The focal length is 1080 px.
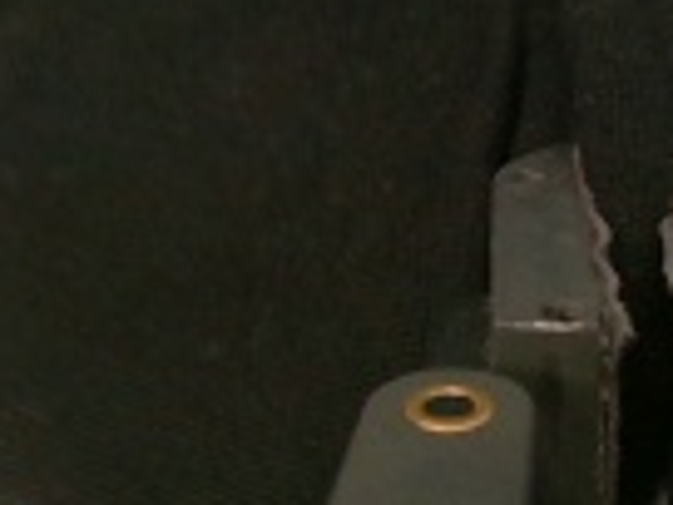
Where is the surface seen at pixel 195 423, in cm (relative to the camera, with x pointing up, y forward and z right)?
(-1.5, 10.1, -1.2)

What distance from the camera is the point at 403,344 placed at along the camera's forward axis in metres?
0.098

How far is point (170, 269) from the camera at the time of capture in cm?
11.2

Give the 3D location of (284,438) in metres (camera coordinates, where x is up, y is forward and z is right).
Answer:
(-0.016, 0.098, -0.004)

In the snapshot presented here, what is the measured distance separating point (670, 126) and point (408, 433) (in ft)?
0.149

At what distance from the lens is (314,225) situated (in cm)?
10.8

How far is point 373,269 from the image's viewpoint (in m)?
0.102

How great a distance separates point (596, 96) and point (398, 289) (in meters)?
0.026

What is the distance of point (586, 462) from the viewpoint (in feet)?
0.246

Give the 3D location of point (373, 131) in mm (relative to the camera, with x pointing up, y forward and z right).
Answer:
(13, 113, 4)

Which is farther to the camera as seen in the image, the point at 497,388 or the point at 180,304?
the point at 180,304

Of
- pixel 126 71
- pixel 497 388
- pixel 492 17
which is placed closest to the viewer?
pixel 497 388

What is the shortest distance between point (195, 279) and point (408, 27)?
0.120 feet

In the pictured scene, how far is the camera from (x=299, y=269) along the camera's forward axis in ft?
0.346

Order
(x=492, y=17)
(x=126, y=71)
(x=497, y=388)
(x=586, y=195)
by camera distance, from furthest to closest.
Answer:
1. (x=126, y=71)
2. (x=492, y=17)
3. (x=586, y=195)
4. (x=497, y=388)

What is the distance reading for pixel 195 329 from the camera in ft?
0.347

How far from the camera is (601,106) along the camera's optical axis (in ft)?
0.317

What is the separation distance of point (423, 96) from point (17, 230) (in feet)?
0.150

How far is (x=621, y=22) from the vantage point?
101mm

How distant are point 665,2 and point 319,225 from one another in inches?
1.67

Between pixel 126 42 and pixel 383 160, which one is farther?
pixel 126 42
